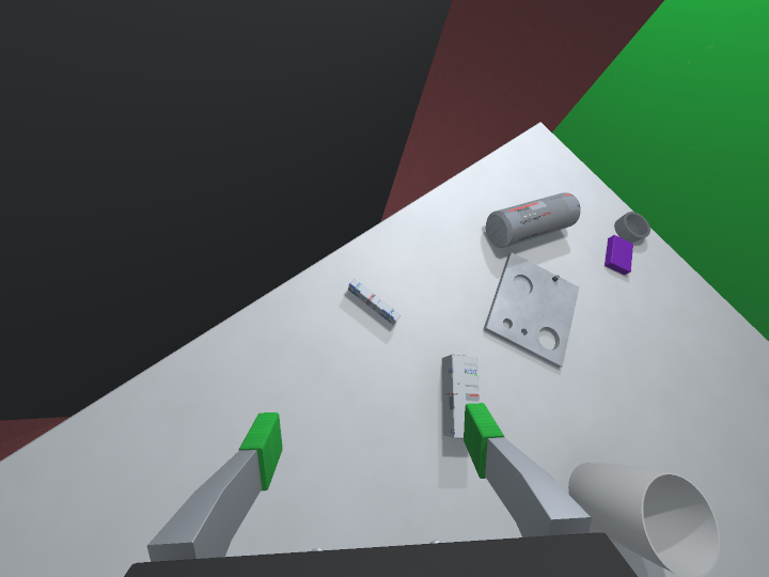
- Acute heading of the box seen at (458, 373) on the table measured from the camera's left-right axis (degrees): 87
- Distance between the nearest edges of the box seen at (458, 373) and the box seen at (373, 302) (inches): 2.9
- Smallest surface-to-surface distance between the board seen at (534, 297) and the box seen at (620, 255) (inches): 2.9
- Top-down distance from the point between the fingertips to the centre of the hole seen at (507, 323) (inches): 9.3
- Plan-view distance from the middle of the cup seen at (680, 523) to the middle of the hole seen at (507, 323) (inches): 8.5
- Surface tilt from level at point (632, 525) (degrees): 89
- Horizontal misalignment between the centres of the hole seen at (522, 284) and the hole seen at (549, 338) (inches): 3.1
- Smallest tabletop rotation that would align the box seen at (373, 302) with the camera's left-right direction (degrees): 37
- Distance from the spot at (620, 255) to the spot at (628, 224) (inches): 3.2
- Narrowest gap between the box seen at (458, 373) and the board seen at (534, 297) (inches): 2.0
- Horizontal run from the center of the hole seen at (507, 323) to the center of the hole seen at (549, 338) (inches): 2.4
